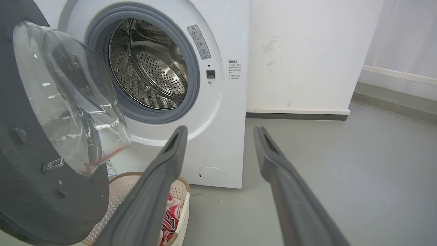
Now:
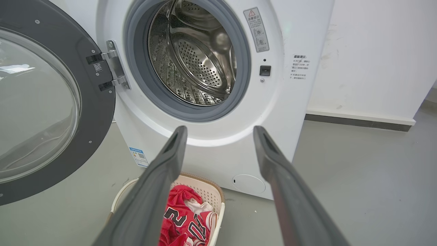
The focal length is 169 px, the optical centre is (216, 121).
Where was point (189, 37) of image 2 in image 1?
[150, 49]
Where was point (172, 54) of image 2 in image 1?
[134, 65]
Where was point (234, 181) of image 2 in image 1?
[200, 175]
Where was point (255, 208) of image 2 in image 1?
[221, 198]
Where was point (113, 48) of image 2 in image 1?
[74, 60]
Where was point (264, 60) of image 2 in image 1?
[208, 65]
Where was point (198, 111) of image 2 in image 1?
[160, 114]
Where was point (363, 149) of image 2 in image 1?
[310, 138]
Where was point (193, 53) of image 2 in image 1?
[155, 63]
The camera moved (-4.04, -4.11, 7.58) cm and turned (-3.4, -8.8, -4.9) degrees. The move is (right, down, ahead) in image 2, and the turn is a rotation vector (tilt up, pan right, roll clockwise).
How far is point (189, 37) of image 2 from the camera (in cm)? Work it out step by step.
Match in image 1: (150, 49)
Lens distortion: small
Corrected for the turn = (150, 49) rotated by (3.4, 8.8, 4.9) degrees = (184, 36)
Shift in x = 184 − 189 = -5 px, too small to triangulate
Depth ≈ 75.6 cm
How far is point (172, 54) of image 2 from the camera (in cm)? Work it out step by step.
Match in image 1: (134, 65)
Lens distortion: small
Corrected for the turn = (134, 65) rotated by (3.4, 8.8, 4.9) degrees = (168, 52)
Shift in x = 168 − 172 = -4 px, too small to triangulate
Depth ≈ 79.4 cm
